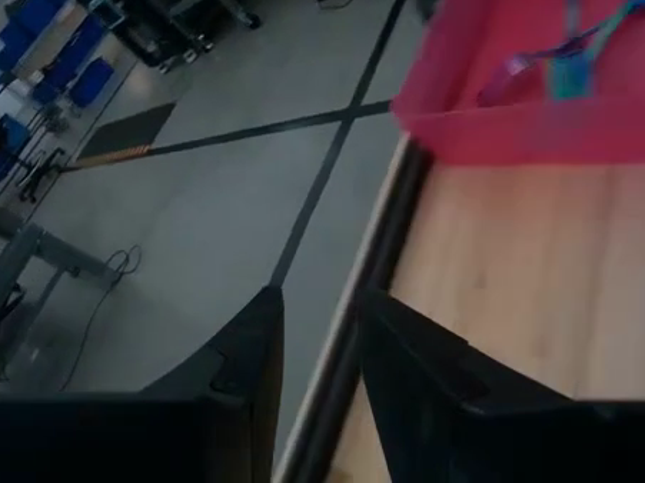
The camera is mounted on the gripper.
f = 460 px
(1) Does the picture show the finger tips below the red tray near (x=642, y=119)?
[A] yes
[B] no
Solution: [A] yes
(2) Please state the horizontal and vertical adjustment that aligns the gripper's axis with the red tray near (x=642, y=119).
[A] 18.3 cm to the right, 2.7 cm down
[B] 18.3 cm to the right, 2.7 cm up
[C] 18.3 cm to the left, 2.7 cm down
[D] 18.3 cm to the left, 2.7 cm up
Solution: [B] 18.3 cm to the right, 2.7 cm up
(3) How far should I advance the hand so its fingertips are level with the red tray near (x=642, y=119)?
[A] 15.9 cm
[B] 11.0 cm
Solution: [A] 15.9 cm
